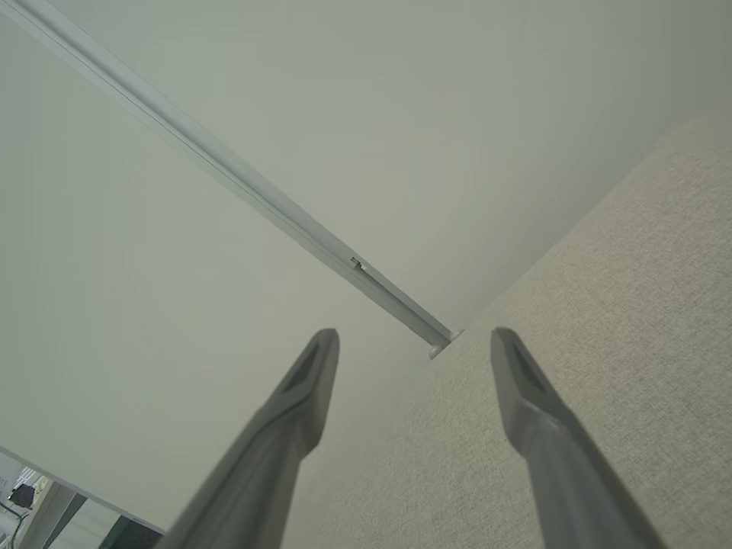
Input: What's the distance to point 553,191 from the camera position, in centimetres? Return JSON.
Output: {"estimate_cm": 65.2}
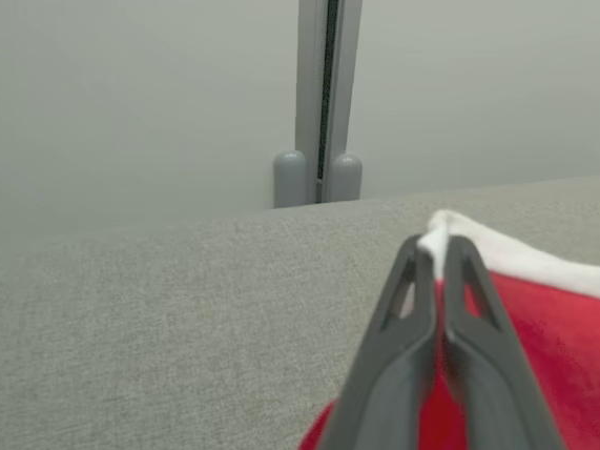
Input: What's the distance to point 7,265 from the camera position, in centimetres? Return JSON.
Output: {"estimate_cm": 30.8}
